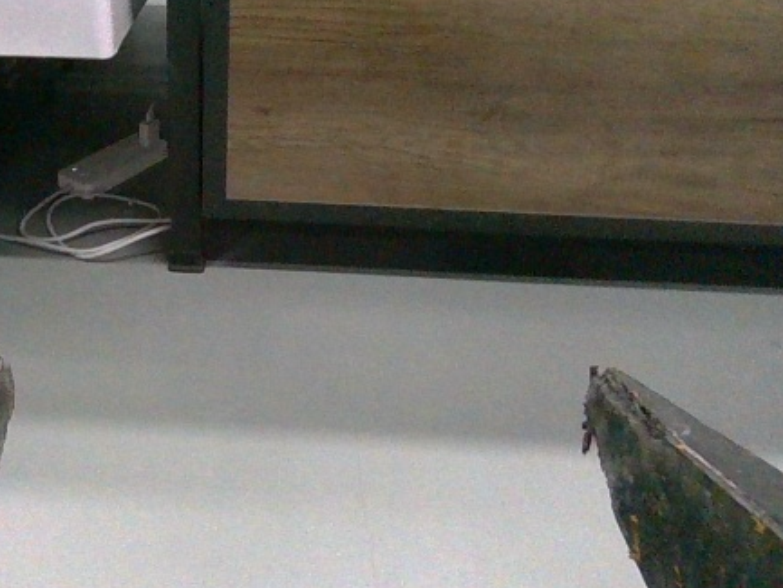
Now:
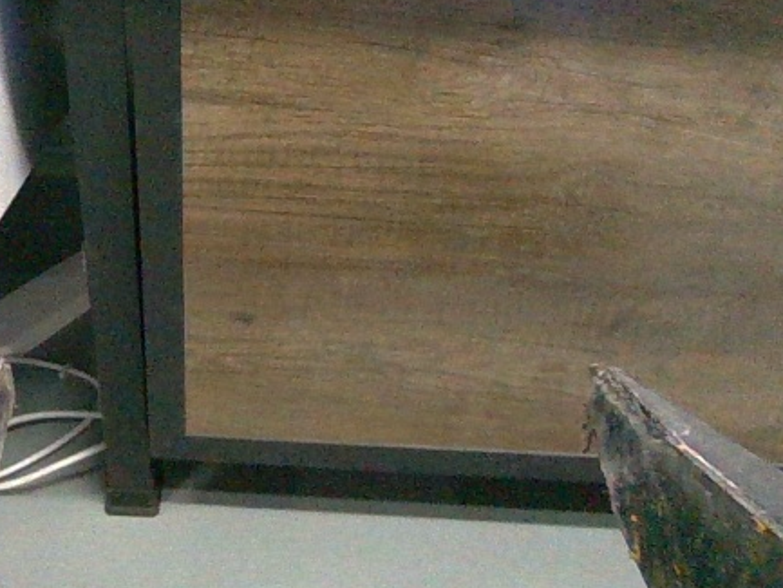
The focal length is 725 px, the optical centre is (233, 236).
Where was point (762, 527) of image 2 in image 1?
on the gripper
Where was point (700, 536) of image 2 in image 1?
on the gripper
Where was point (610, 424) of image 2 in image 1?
on the gripper
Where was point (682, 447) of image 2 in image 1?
on the gripper
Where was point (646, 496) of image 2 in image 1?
on the gripper
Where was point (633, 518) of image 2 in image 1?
on the gripper
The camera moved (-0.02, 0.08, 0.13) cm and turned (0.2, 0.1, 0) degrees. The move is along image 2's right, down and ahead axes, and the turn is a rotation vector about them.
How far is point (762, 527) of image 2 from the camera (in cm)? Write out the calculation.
Match in image 1: it moves with the camera, so can't triangulate
Depth: about 7.1 cm
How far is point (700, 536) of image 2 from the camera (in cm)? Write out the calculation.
Match in image 1: it moves with the camera, so can't triangulate
Depth: about 7.9 cm
